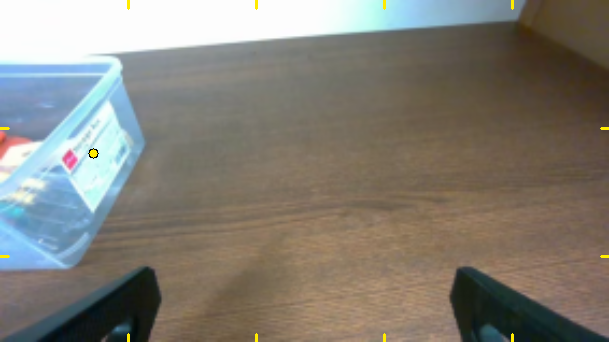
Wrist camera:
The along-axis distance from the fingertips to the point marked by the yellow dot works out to 16 centimetres.
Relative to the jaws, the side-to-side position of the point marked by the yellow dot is 17 centimetres left.
